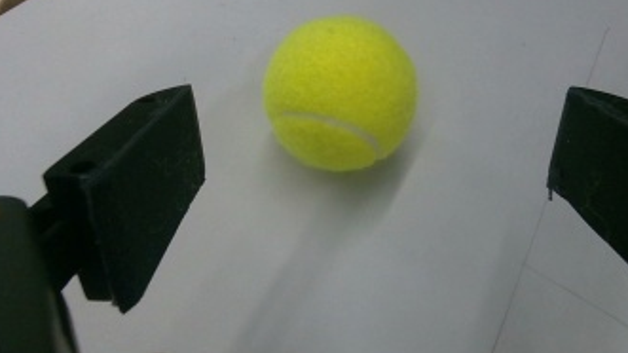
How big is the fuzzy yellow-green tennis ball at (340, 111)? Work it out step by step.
Real size: about 6.2 cm
Edge pixels: (340, 16), (340, 169)
Size in pixels = 169 - 16 = 153 px
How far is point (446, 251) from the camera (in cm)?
18.4
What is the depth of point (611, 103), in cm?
8.3
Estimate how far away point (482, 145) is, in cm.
21.8
